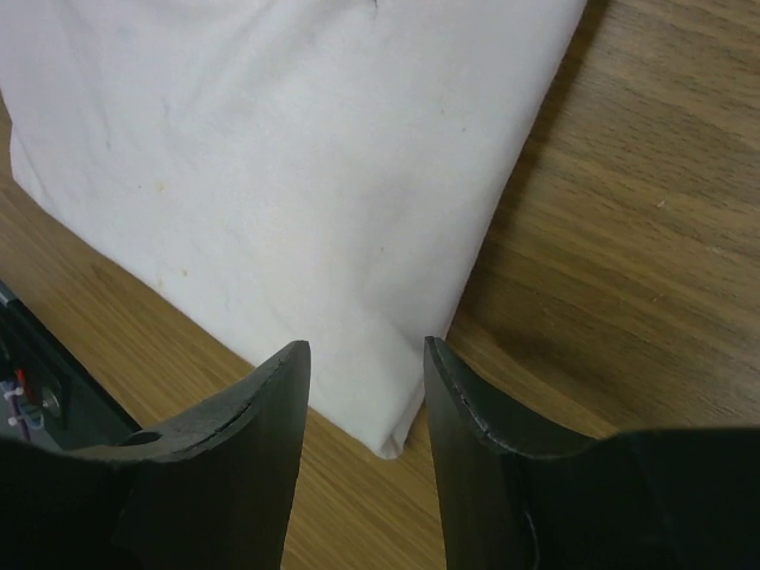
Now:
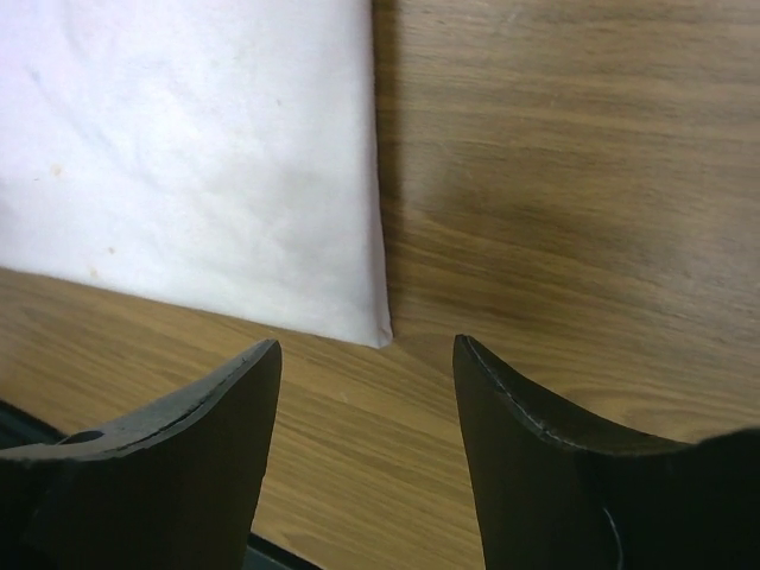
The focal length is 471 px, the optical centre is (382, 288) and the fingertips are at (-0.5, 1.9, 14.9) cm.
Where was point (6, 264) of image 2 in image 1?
[87, 238]
